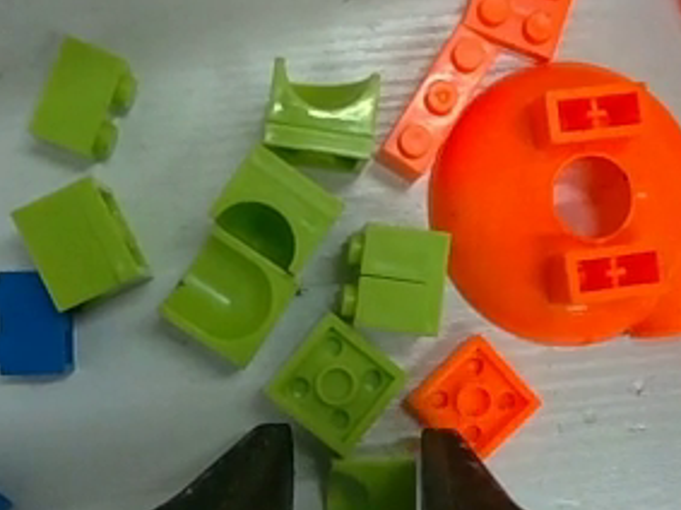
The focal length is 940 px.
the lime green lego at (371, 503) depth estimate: 0.145 m
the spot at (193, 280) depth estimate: 0.145 m
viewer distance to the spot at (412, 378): 0.154 m
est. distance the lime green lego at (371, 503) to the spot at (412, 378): 0.022 m
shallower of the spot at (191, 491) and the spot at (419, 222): the spot at (191, 491)
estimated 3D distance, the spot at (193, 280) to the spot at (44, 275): 0.021 m
